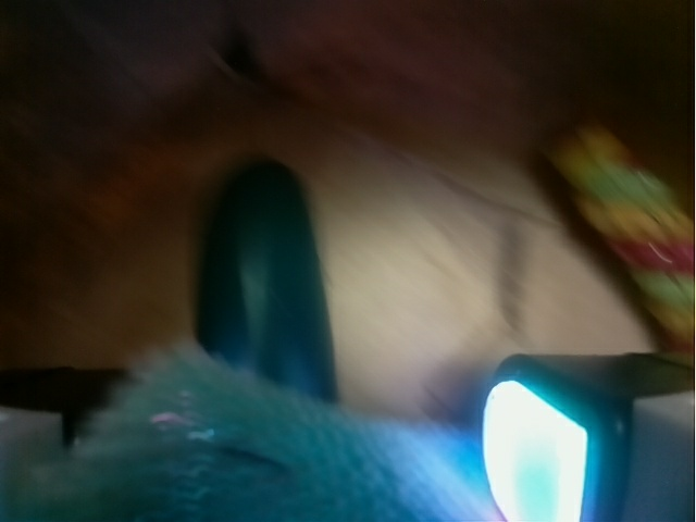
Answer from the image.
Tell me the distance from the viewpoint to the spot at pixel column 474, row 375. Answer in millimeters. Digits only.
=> 82
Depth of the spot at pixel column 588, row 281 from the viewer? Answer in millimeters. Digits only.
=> 86
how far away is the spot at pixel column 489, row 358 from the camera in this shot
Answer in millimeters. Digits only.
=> 83
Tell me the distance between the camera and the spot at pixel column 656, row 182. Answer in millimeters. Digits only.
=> 74
